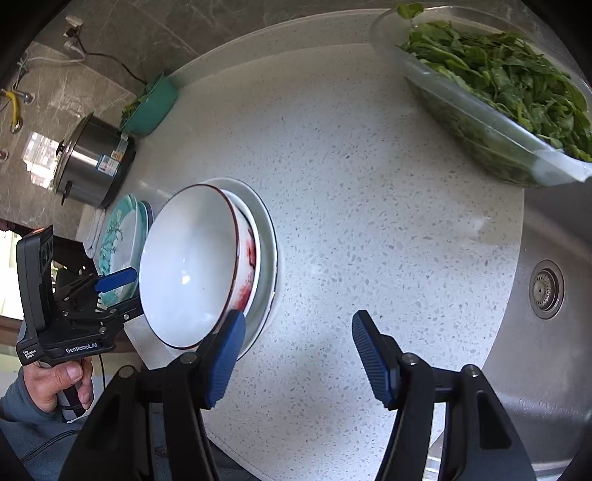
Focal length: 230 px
**Which is closest to the camera between the surface at (x=217, y=108) and the surface at (x=461, y=168)?**
surface at (x=461, y=168)

**Which is closest to the camera between the surface at (x=322, y=267) and the surface at (x=146, y=155)?**
surface at (x=322, y=267)

**Which is closest to the camera between the surface at (x=131, y=191) and the surface at (x=356, y=357)?**
surface at (x=356, y=357)

**From the viewpoint of this shot, is the surface at (x=381, y=366) under 20 cm away?**
yes

**What's the 3D distance the surface at (x=461, y=168) to the surface at (x=356, y=357) in cm? Just the number.**
18.6

